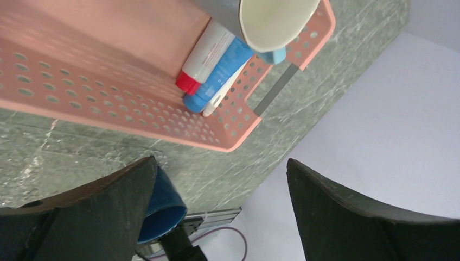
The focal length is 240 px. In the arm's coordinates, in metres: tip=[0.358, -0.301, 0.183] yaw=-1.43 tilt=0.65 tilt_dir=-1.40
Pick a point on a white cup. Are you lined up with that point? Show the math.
White cup: pixel (267, 22)
Going straight down, the gripper lands at: (125, 48)
Error right in the image ≈ 0.109 m
Error up in the image ≈ 0.028 m
Image right, in the arm's axes = (cos(yaw), sin(yaw)) = (cos(-1.43), sin(-1.43)) = (0.140, -0.990)
Image up, in the arm's axes = (-sin(yaw), cos(yaw)) = (0.990, 0.140)
Move = error right × image right + error up × image up = 0.109 × (0.140, -0.990) + 0.028 × (0.990, 0.140) = (0.043, -0.104) m
Goal = tip + move = (0.358, -0.301) + (0.043, -0.104) = (0.401, -0.405) m
Distance to move = √(0.043² + (-0.104)²) = 0.113 m
Lined up (within 0.02 m)? 0.113 ≥ 0.02, so no
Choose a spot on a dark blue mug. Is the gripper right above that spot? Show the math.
Dark blue mug: pixel (168, 218)
Going straight down, the gripper lands at: (125, 48)
Error right in the image ≈ -0.041 m (measured in the arm's xy plane; from this camera angle, the point appears right of the landing spot)
Error up in the image ≈ -0.249 m
Image right, in the arm's axes = (cos(yaw), sin(yaw)) = (cos(-1.43), sin(-1.43)) = (0.140, -0.990)
Image up, in the arm's axes = (-sin(yaw), cos(yaw)) = (0.990, 0.140)
Move = error right × image right + error up × image up = -0.041 × (0.140, -0.990) + (-0.249) × (0.990, 0.140) = (-0.252, 0.006) m
Goal = tip + move = (0.358, -0.301) + (-0.252, 0.006) = (0.106, -0.295) m
Distance to move = √((-0.252)² + 0.006²) = 0.252 m
Lined up (within 0.02 m)? 0.252 ≥ 0.02, so no
